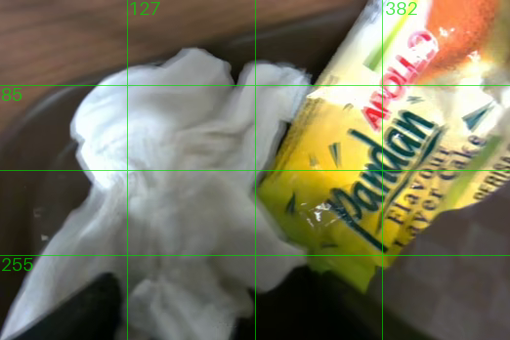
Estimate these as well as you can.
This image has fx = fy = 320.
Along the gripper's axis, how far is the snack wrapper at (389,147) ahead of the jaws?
Only counting the approach direction, the snack wrapper at (389,147) is forward of the fingertip plane by 1.7 cm.

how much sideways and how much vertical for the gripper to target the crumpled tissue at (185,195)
The gripper is lined up with the crumpled tissue at (185,195) once it moves 0.7 cm left and 3.0 cm up.

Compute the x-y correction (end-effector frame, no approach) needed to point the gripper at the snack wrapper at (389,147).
Getting the TCP in line with the snack wrapper at (389,147) takes 5.2 cm right and 3.9 cm up.

